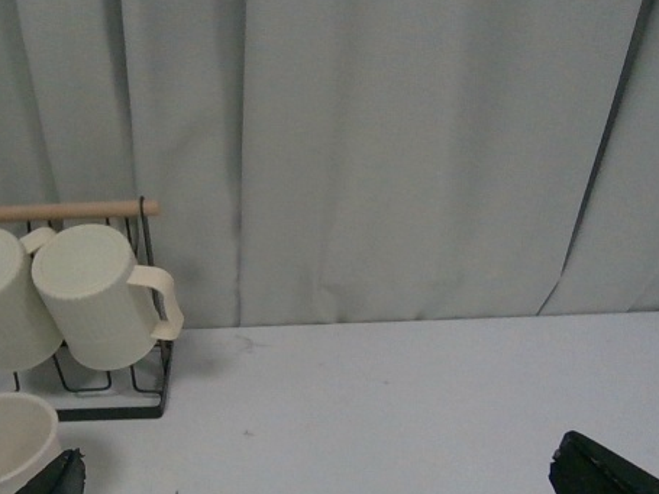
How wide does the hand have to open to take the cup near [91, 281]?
0.08 m

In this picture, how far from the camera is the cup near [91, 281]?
0.41 m

